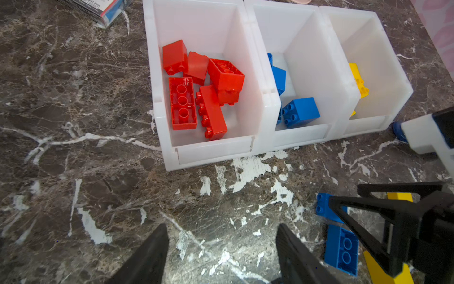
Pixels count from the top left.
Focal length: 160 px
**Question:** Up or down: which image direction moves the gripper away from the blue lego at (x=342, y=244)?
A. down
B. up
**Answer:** B.

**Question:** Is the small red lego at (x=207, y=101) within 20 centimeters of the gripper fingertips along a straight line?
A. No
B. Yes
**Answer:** B.

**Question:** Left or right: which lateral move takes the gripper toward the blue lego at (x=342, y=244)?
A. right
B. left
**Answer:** A.

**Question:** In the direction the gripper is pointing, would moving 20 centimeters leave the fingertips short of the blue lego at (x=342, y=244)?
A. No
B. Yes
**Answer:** A.

